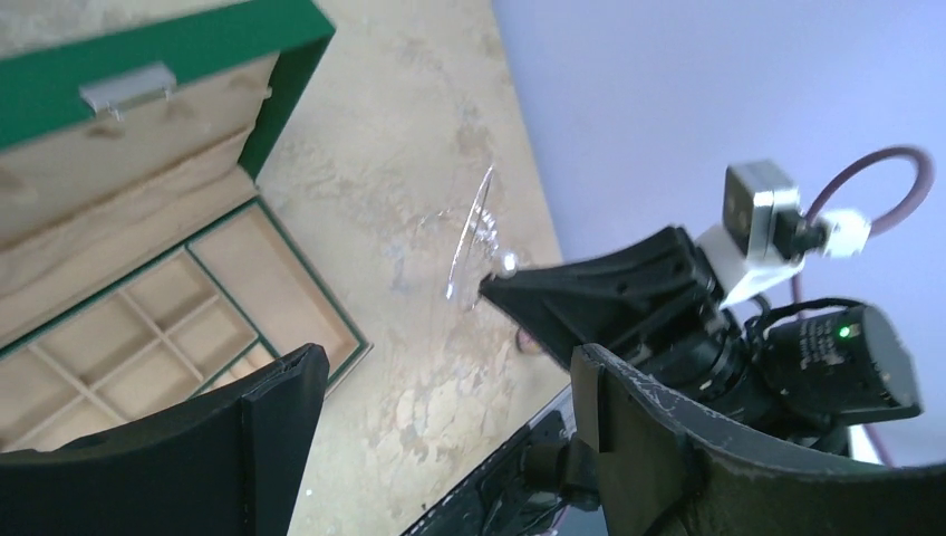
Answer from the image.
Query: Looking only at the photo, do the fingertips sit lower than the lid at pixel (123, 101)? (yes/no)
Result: Yes.
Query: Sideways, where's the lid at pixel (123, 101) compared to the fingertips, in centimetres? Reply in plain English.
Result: To line the gripper up with the lid at pixel (123, 101), it needs to move 12.2 cm left.
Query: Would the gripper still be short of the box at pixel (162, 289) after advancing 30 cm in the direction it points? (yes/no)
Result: no
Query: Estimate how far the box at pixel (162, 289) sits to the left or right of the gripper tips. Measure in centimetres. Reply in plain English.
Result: The horizontal offset in the image from the tool tip to the box at pixel (162, 289) is 21.4 cm left.
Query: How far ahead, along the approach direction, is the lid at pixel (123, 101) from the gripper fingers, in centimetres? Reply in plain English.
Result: In the pointing direction, the distance still to close between the jaws and the lid at pixel (123, 101) is 8.1 cm.
